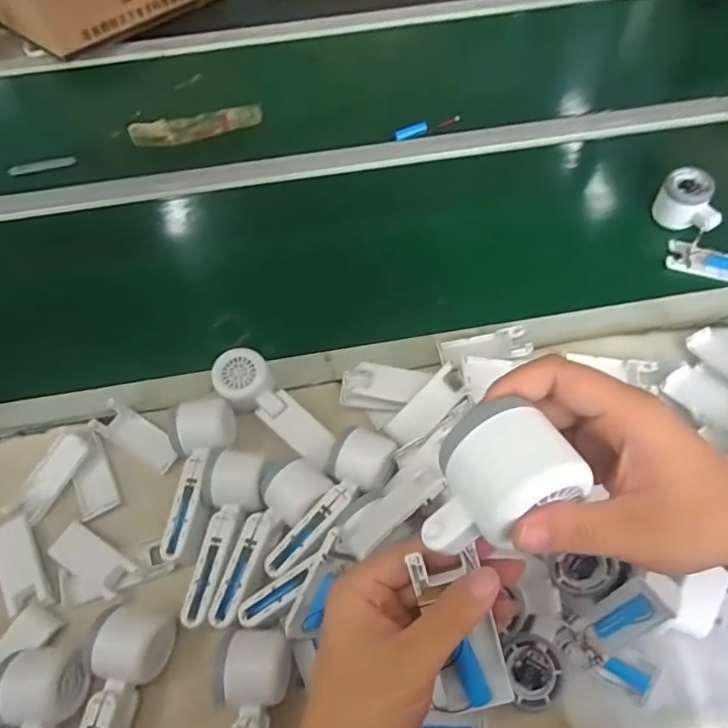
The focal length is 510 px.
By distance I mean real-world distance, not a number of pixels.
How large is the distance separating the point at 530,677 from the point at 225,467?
1.090ft

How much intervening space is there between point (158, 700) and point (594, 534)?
1.439 feet

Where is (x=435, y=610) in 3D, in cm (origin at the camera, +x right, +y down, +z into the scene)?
(3.7, 12.6, 24.3)

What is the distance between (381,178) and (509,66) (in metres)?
0.45

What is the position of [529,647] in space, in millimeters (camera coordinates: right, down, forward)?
(138, 236, 384)

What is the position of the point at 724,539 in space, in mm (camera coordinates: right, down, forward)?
(166, 81, 211)

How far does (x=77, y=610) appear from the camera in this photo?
0.49 m

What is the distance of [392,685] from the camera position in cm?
23.4

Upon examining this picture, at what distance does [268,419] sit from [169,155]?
53.3cm

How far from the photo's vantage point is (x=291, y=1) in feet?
3.50

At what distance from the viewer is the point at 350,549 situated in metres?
0.43

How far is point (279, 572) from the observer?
0.46 meters

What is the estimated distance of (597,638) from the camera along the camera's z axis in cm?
38.3

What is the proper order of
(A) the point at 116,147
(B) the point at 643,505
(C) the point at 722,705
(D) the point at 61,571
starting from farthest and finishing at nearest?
(A) the point at 116,147
(D) the point at 61,571
(C) the point at 722,705
(B) the point at 643,505

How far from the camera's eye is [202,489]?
0.51 m

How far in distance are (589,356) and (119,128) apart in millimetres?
805

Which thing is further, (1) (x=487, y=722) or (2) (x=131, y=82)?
(2) (x=131, y=82)

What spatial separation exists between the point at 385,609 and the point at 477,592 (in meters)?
0.06

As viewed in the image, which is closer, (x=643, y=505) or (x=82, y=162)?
(x=643, y=505)

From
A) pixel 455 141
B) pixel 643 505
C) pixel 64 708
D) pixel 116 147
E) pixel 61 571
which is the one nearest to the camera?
pixel 643 505

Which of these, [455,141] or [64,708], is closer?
[64,708]

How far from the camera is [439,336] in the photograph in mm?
617

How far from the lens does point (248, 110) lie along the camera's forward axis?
878mm
